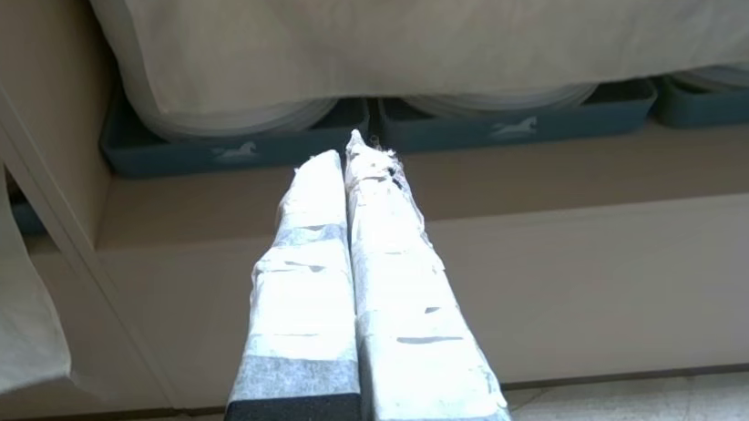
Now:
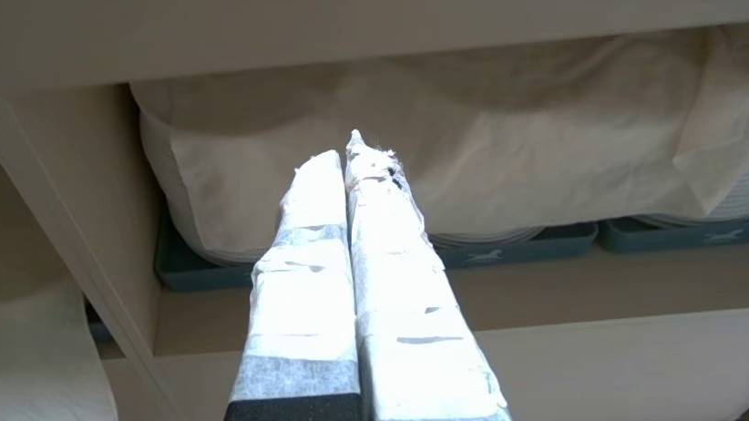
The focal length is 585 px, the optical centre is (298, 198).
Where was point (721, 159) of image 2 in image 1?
out of view
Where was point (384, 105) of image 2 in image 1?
out of view
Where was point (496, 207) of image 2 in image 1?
[533, 48]
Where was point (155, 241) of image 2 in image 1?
[102, 113]
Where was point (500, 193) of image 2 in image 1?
[540, 24]
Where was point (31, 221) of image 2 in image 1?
out of view
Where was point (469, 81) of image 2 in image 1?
out of view
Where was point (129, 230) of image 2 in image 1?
[60, 77]
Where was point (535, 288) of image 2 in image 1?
[579, 166]
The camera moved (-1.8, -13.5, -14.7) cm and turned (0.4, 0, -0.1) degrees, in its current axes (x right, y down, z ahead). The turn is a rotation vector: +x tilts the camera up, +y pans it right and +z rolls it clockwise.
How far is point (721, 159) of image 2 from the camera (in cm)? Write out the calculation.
Same point in image 1: out of view, so can't triangulate
Depth by eye: about 59.1 cm
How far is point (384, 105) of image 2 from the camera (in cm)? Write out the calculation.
Same point in image 1: out of view, so can't triangulate
Depth by eye: about 58.5 cm
